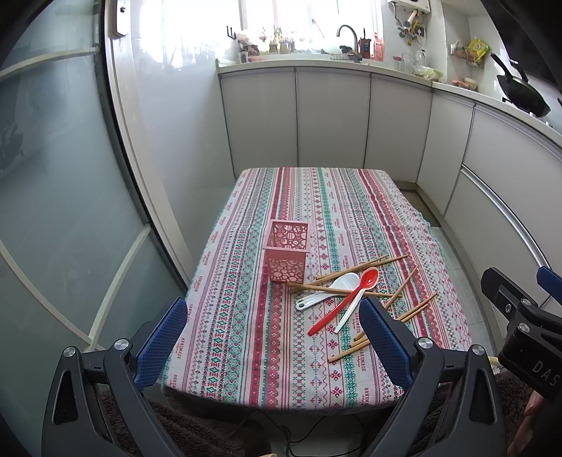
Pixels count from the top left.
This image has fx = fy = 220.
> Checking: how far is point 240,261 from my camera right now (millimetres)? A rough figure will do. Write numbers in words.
four hundred seventy-four millimetres
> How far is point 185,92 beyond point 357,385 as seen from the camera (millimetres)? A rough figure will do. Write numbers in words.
three hundred sixty-eight millimetres
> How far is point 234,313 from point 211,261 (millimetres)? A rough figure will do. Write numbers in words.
one hundred forty-six millimetres
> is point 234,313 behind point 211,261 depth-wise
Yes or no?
no
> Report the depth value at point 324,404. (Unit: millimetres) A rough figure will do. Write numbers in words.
two hundred fifty millimetres
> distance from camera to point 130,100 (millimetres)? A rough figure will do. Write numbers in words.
two hundred sixty-four millimetres
